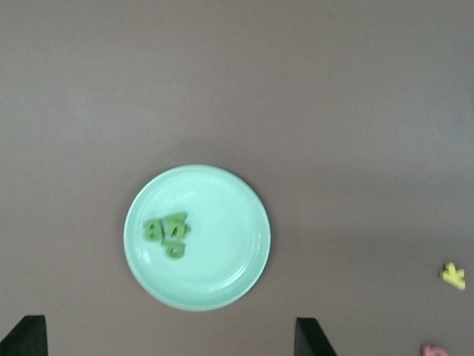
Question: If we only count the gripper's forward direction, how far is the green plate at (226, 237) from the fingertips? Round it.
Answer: Approx. 17 in.

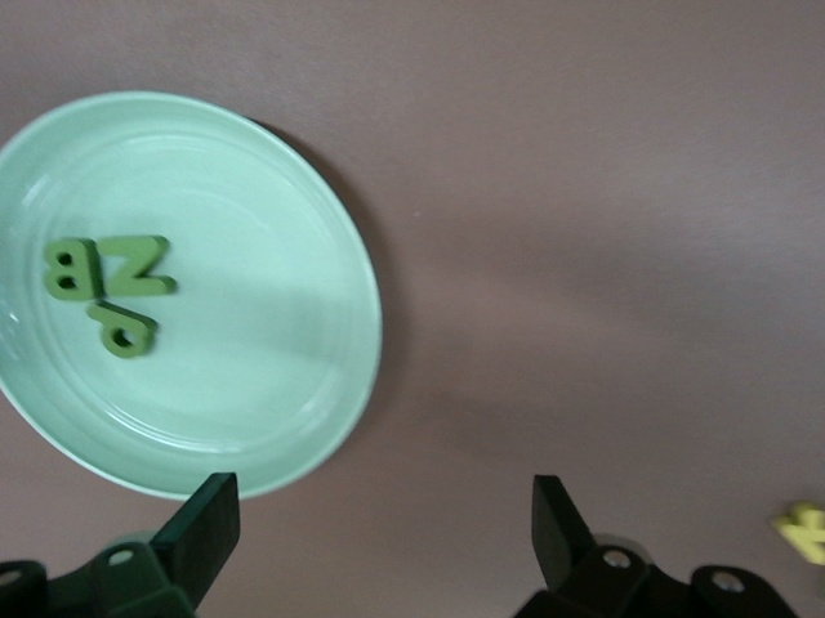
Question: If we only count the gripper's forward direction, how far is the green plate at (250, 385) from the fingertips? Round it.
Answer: Approx. 4 in.

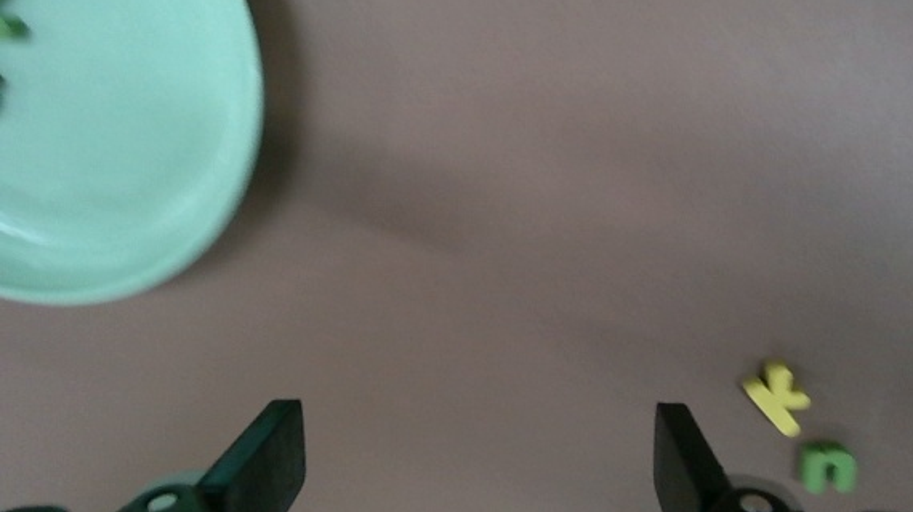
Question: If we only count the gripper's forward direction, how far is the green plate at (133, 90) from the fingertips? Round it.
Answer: Approx. 4 in.

